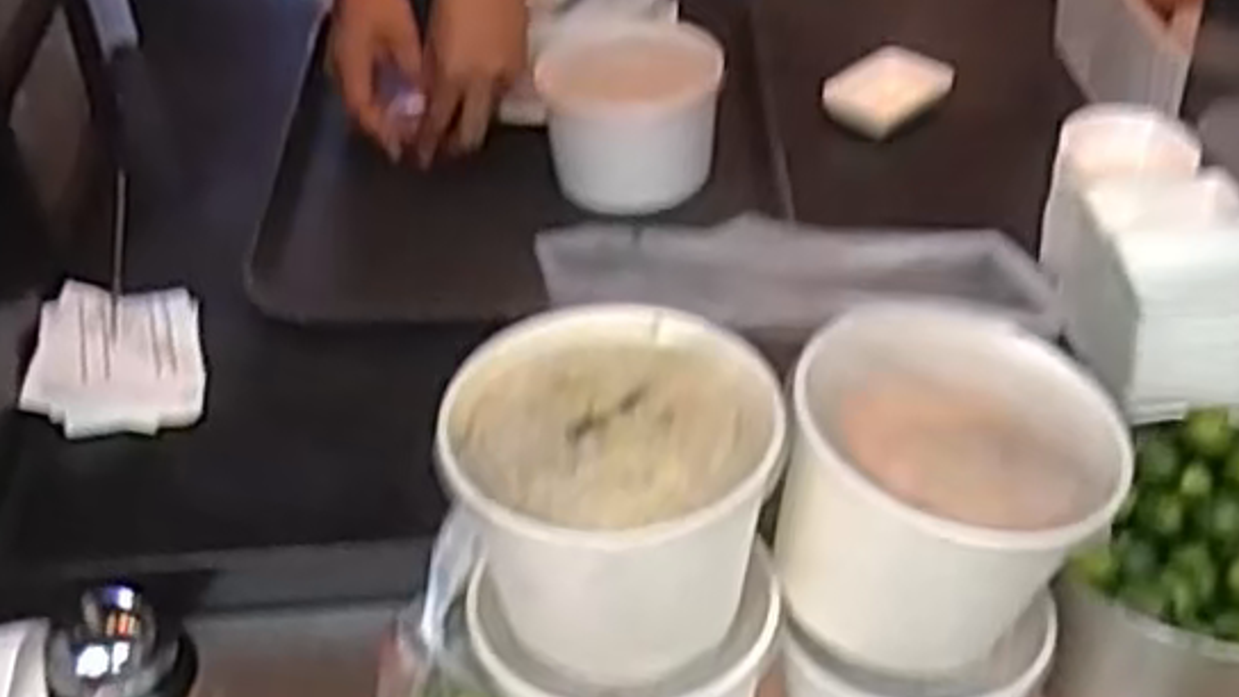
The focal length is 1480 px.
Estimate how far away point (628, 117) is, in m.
0.936
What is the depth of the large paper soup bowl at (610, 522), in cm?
62.9
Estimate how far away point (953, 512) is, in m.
0.581
